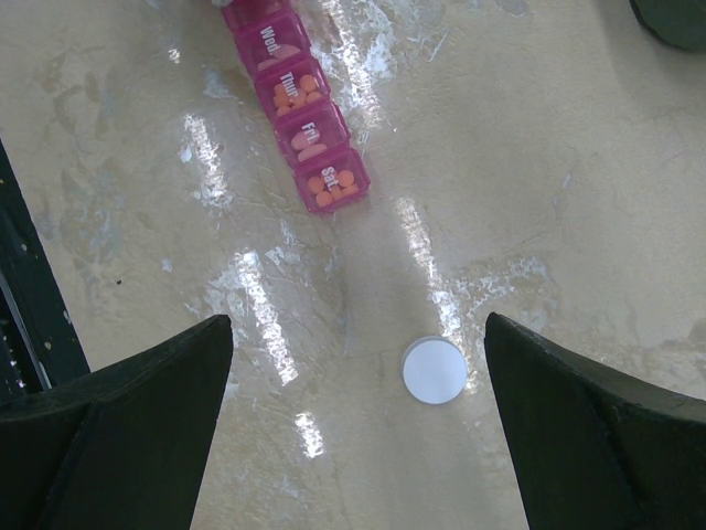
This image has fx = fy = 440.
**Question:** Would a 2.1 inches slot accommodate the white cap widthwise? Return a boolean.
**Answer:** True

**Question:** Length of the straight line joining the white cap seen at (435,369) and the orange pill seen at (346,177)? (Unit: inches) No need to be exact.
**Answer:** 5 inches

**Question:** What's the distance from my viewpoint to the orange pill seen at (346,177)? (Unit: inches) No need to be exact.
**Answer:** 10 inches

